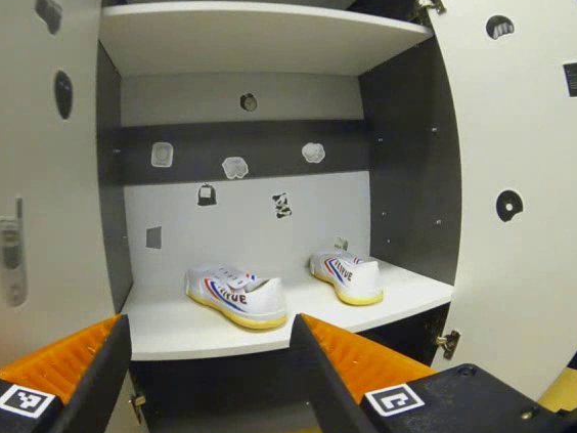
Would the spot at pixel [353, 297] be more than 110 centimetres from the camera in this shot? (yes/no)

No

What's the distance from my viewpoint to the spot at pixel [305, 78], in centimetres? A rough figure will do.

58 centimetres

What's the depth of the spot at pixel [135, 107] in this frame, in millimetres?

486 millimetres

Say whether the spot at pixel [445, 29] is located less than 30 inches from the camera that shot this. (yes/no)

Yes

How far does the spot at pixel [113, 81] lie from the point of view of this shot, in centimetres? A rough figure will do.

41 centimetres

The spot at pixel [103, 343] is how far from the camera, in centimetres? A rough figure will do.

11 centimetres

